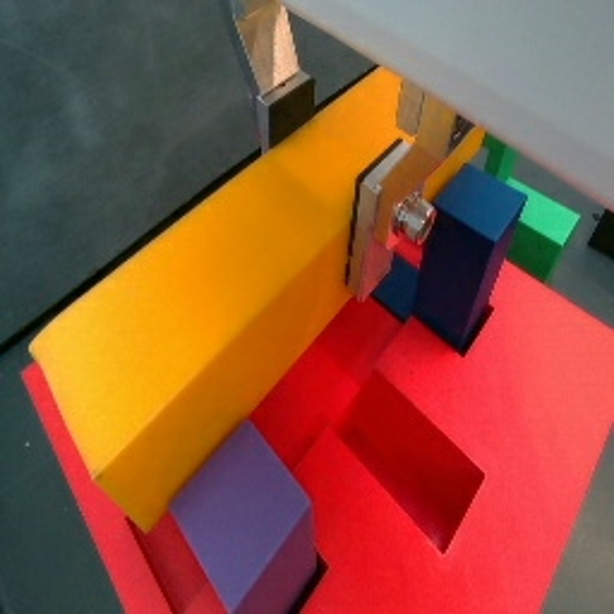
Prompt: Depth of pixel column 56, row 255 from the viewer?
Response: 29.4 centimetres.

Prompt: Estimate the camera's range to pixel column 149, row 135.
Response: 32.9 centimetres.

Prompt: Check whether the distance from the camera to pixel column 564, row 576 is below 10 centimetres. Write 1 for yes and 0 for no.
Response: 0

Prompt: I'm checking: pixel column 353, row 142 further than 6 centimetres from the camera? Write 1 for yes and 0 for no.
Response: 1

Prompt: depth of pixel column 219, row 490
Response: 11.0 centimetres.

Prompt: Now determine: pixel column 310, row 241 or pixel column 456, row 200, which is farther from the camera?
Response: Pixel column 456, row 200.

